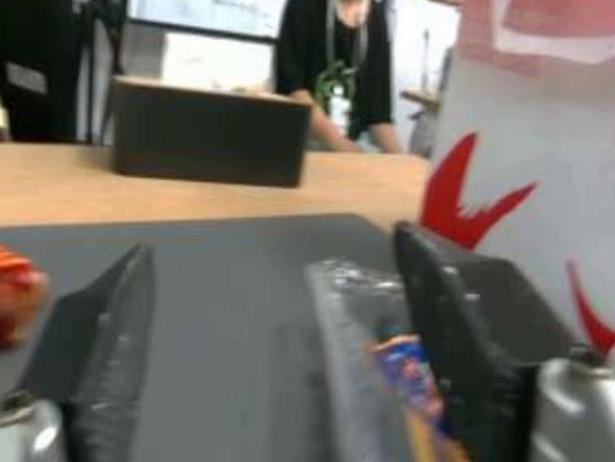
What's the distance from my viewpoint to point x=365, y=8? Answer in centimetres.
206.5 cm or so.
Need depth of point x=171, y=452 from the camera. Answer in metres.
Looks like 0.229 m.
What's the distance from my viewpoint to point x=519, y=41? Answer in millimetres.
Roughly 409 mm.
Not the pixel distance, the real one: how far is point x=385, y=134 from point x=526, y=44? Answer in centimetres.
Around 179.9 cm, point to point.
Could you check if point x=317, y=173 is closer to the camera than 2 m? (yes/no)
yes
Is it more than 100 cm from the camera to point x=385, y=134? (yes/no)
yes
